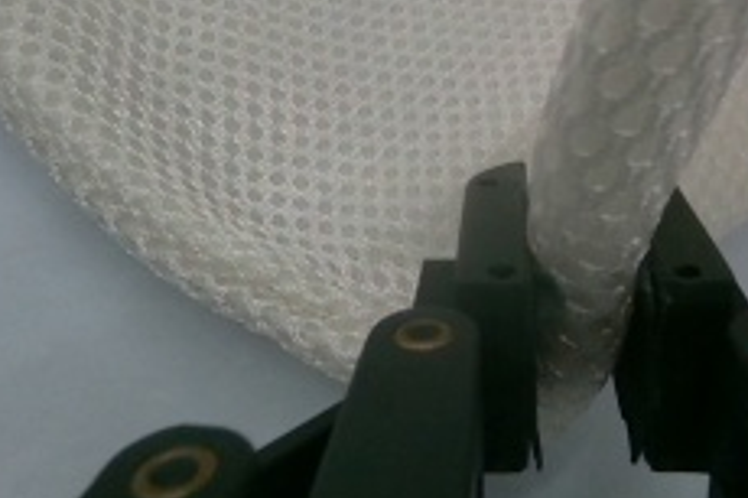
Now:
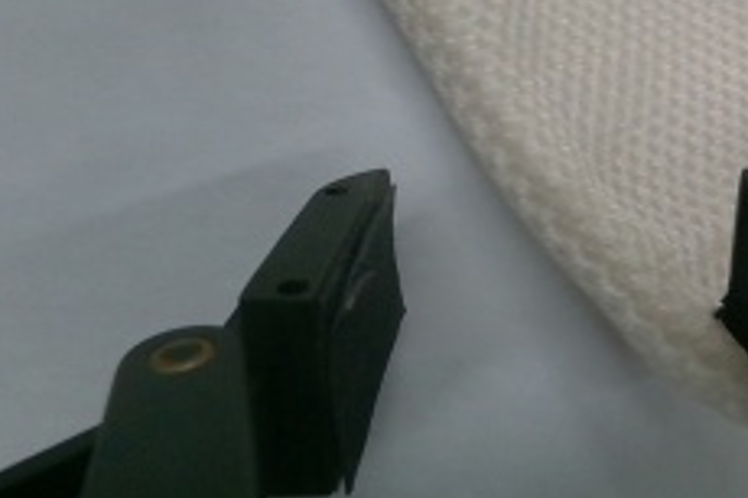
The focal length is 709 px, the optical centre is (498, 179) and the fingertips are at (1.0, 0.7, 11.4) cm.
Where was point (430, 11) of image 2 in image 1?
[35, 109]
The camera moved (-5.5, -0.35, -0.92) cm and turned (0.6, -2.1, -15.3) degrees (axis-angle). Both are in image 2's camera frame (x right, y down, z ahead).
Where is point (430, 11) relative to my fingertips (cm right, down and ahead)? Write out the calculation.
Same point in image 1: (35, 109)
Lens distortion: small
With the camera's turn undone = (35, 109) rotated by (-0.6, 2.1, 15.3) degrees = (104, 4)
Parallax in x = 104 - 430 = -326 px
Pixels from centre = 104 - 498 = -394 px
Depth = (focal length · move right - pixels from centre · move ahead) / parallax = (709 · (-5.5) - (-394) · (-0.92)) / (-326) = (-3899.5 - 362.48) / (-326) = -4261.98 / (-326) = 13.1 cm
Right of the camera = (x - centre x) · depth / focal length = (430 - 498) · 13.1 / 709 = -1.3 cm
Down from the camera = (y - centre y) · depth / focal length = (11 - 179) · 13.1 / 709 = -3.1 cm
Offset = (right, down, depth) - fingertips = (-1.3, -3.1, 13.1) - (1.0, 0.7, 11.4) = (-2.3, -3.8, 1.7) cm
Is that point where the fingertips would close? no
